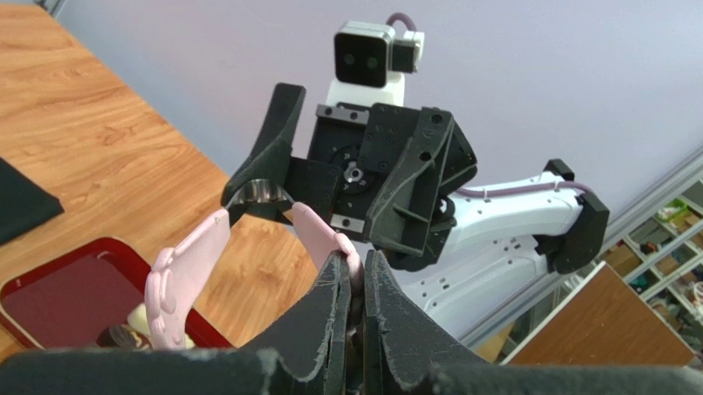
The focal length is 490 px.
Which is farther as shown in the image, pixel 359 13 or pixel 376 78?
pixel 359 13

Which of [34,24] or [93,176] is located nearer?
[93,176]

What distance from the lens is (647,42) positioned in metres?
0.760

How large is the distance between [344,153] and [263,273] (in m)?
0.432

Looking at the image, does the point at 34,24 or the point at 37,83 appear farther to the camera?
the point at 34,24

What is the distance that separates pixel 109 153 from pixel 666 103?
2.848 ft

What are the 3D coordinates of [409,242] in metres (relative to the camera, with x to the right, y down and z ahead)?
(0.039, 0.030, 0.321)

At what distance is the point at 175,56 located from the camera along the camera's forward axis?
0.877m

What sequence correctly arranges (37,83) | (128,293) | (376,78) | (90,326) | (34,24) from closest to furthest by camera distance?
1. (376,78)
2. (90,326)
3. (128,293)
4. (37,83)
5. (34,24)

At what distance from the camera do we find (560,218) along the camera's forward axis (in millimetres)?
549

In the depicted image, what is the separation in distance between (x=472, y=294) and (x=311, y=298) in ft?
1.809

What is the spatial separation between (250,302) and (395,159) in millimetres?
415

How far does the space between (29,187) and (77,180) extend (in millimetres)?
77

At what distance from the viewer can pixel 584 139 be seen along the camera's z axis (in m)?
0.815

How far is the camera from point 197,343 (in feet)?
1.806

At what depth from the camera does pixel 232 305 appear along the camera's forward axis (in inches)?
25.51

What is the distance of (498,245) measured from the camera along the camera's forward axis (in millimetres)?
606

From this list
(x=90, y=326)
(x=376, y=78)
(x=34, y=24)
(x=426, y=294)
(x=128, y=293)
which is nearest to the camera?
(x=376, y=78)

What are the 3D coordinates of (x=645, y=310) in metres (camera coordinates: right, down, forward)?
(1.453, 0.558, 2.343)

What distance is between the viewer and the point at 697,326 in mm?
4167

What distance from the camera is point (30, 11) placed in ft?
2.625

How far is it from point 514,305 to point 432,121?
684 mm

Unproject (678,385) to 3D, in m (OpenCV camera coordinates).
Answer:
(0.022, 0.013, 0.032)
